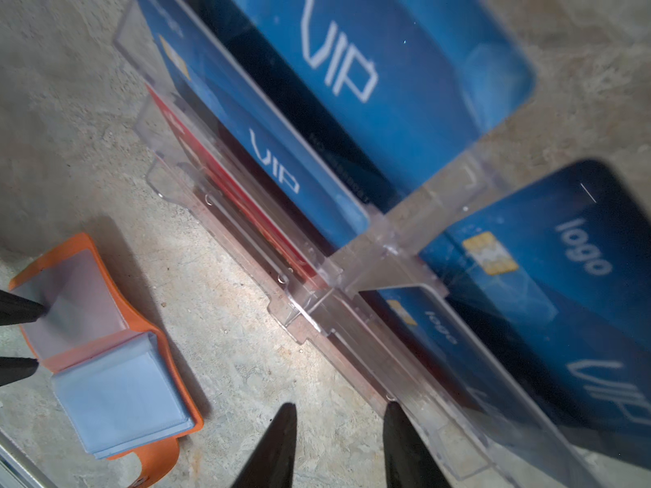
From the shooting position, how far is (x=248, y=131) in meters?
0.08

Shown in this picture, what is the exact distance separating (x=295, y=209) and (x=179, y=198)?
109 millimetres

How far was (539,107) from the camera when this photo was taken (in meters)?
0.13

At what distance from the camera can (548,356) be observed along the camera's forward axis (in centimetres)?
6.8

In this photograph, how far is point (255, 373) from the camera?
0.19 metres

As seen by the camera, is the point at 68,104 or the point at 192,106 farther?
the point at 68,104

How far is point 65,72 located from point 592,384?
27.7 centimetres

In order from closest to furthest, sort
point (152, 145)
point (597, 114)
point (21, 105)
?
point (597, 114) → point (152, 145) → point (21, 105)

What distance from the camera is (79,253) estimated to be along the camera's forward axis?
7.28 inches

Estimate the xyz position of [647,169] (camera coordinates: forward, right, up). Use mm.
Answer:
(129, 155, 33)

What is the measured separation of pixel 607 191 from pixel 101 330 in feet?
0.84

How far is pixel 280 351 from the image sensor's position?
0.591 feet

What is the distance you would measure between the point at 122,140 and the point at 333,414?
0.695 ft

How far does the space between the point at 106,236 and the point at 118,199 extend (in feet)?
0.09

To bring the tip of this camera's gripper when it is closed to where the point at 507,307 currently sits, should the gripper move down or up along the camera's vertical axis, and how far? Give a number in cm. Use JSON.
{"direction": "up", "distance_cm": 4.1}

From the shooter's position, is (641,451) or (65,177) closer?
(641,451)

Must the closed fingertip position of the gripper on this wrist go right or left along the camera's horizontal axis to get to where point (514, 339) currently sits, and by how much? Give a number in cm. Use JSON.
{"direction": "right", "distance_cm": 5.1}

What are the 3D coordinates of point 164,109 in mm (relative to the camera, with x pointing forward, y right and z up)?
(98, -54, 42)

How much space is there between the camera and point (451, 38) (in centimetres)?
4.5

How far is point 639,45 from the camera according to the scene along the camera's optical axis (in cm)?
12.4

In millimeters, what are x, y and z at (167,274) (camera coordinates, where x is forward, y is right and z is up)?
(185, -105, -20)

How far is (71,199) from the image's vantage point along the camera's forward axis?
18.8cm

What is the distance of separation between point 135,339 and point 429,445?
19.5 cm

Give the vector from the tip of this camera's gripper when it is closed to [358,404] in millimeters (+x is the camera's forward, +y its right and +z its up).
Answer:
(86, 20, -44)

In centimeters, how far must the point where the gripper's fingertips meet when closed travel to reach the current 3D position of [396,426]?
2.5

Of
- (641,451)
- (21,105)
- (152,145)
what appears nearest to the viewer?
(641,451)

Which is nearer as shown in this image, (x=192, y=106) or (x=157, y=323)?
(x=192, y=106)
